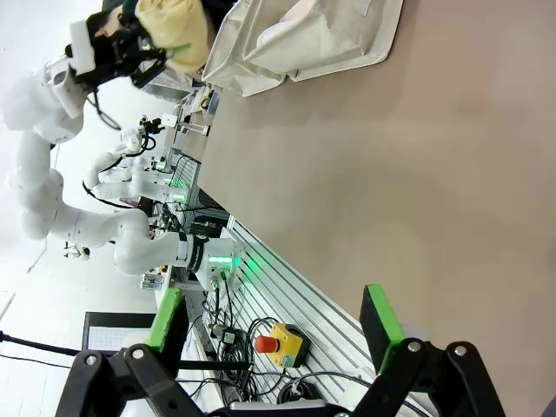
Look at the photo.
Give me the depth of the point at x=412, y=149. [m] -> 0.32 m
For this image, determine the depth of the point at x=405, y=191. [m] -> 0.32 m
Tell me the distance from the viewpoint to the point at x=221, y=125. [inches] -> 40 in
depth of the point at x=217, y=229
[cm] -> 216 cm
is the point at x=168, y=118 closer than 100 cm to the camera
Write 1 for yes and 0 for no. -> 0
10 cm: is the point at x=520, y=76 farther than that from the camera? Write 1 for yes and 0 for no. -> 1
